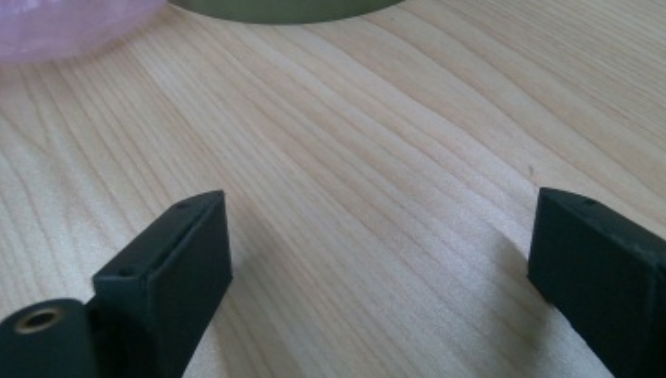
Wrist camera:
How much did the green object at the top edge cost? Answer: Can't tell from the photo
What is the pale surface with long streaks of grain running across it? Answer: It is a tabletop or similar flat surface with a light wood-grain look.
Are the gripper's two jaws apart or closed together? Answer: Apart, with a gap between them
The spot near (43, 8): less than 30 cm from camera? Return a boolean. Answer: True
